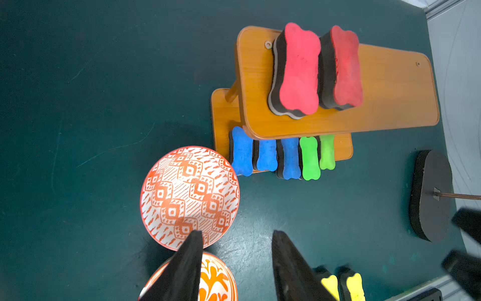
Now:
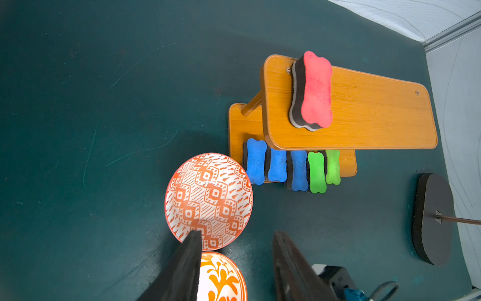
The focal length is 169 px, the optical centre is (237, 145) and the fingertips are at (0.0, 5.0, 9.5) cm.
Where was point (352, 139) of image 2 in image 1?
[344, 122]
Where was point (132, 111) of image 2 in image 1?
[99, 104]
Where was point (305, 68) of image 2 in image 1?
[286, 44]
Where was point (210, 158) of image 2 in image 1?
[190, 152]
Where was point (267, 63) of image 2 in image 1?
[241, 37]
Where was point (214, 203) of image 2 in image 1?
[200, 199]
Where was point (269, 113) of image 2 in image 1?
[245, 98]
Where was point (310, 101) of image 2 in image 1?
[292, 83]
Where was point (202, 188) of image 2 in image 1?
[186, 184]
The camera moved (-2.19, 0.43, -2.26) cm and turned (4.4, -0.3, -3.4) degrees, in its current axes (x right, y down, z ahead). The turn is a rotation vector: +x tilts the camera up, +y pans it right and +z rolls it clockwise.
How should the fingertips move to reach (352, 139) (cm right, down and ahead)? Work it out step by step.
In image 1: (344, 122)
Lens distortion: small
Without the rotation = (344, 122) rotated by (-4.4, 0.3, 3.4) degrees = (345, 141)
Parallax in x = 345 − 352 = -7 px, too small to triangulate
Estimated depth ≈ 19.9 cm
Right of the camera = (x − centre x) × depth ÷ focal length = (352 − 237) × 19.9 ÷ 169 = 13.5 cm
Down from the camera = (y − centre y) × depth ÷ focal length = (139 − 145) × 19.9 ÷ 169 = -0.7 cm
Offset = (right, down, depth) − fingertips = (13.5, -0.7, 19.9) − (0.0, 5.0, 9.5) = (13.5, -5.7, 10.4) cm
Between the fingers? no
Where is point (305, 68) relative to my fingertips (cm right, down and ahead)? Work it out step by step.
In image 1: (286, 44)
Lens distortion: small
Without the rotation = (286, 44) rotated by (-4.4, 0.3, 3.4) degrees = (290, 64)
Parallax in x = 290 − 305 = -15 px
Pixels from centre = 290 − 237 = 53 px
Depth = (focal length × move right − pixels from centre × move ahead) ÷ parallax = (169 × (-2.19) − 53 × (-2.26)) ÷ (-15) = (-370.11 − (-119.78)) ÷ (-15) = -250.33 ÷ (-15) = 16.7 cm
Right of the camera ≈ 6.6 cm
Down from the camera ≈ -7.1 cm
Offset = (right, down, depth) − fingertips = (6.6, -7.1, 16.7) − (0.0, 5.0, 9.5) = (6.6, -12.1, 7.2) cm
Between the fingers? no
